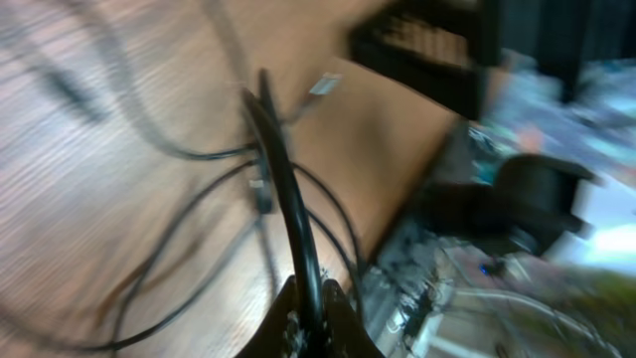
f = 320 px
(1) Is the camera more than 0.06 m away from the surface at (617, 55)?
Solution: Yep.
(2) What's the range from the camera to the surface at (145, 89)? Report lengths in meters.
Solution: 0.255 m.
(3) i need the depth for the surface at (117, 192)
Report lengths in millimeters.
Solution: 243 mm.
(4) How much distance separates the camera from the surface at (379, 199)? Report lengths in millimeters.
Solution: 375 mm.
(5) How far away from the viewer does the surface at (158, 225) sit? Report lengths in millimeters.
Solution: 256 mm.
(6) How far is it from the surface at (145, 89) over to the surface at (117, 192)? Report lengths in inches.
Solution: 3.3 in.
